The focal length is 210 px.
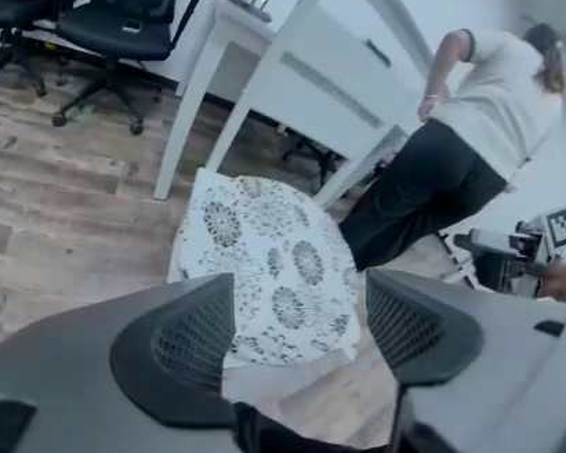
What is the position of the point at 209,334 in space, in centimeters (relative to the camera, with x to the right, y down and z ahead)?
(-3.0, 4.5, 8.2)

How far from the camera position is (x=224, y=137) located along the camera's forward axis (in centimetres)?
41.2

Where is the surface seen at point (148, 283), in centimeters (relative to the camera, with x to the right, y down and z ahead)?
(-46.4, 21.3, 68.0)

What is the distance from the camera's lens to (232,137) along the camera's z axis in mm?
418

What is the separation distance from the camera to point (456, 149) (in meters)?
0.481

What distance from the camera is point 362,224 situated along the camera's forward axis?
816 millimetres

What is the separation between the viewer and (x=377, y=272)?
8.8 cm

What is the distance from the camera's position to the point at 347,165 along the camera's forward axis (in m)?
0.548

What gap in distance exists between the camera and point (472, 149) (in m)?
0.465

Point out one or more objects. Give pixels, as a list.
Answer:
- cushion (265, 257)

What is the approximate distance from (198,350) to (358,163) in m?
0.580

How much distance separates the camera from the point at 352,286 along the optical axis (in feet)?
1.514

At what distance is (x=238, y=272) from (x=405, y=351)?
0.323 metres

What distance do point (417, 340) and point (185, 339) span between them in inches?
3.08
